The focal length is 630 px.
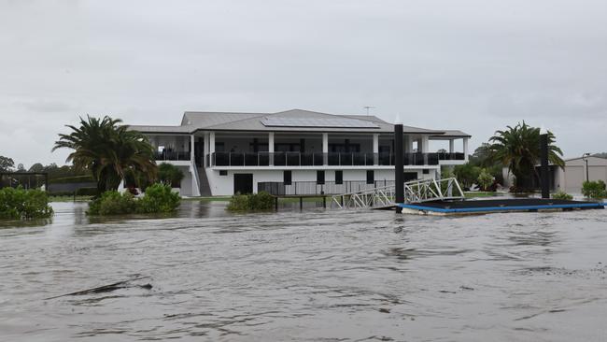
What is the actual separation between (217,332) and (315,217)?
19.0 meters

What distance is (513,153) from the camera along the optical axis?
175 feet

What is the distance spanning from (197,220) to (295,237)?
801 cm

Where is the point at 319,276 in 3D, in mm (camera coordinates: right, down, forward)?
(260, 1669, 10062)

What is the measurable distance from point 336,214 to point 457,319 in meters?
20.3

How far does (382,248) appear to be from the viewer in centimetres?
1372

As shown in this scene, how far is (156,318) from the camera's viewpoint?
23.5 ft

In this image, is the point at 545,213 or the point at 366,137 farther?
the point at 366,137

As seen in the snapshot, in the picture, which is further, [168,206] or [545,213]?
[168,206]

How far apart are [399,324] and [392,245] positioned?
767cm

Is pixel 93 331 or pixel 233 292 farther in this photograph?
pixel 233 292

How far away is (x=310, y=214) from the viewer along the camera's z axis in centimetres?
2755

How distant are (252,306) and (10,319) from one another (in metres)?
2.78

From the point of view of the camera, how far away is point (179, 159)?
4975 centimetres

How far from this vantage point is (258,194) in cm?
3231

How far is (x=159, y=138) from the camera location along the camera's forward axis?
5359cm

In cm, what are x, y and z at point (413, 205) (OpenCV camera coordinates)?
(453, 141, 2614)

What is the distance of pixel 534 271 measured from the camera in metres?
9.91

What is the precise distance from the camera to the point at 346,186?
49.0 meters

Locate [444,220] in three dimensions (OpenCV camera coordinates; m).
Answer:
(4.91, 1.70, 21.97)

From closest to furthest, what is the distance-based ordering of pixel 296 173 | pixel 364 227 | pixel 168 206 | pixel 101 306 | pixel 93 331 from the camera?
pixel 93 331, pixel 101 306, pixel 364 227, pixel 168 206, pixel 296 173

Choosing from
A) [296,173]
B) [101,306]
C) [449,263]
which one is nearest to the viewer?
[101,306]

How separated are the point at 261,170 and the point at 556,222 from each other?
3037 centimetres
